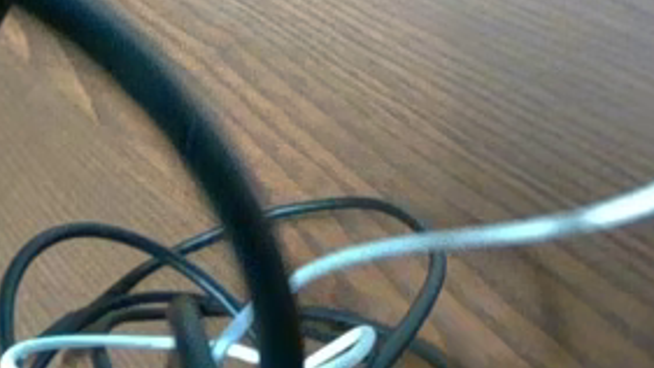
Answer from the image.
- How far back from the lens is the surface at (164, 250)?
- 308 mm.
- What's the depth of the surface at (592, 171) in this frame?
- 305 mm.
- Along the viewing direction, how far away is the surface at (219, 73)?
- 378 mm.
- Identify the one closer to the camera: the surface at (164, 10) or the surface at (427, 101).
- The surface at (427, 101).
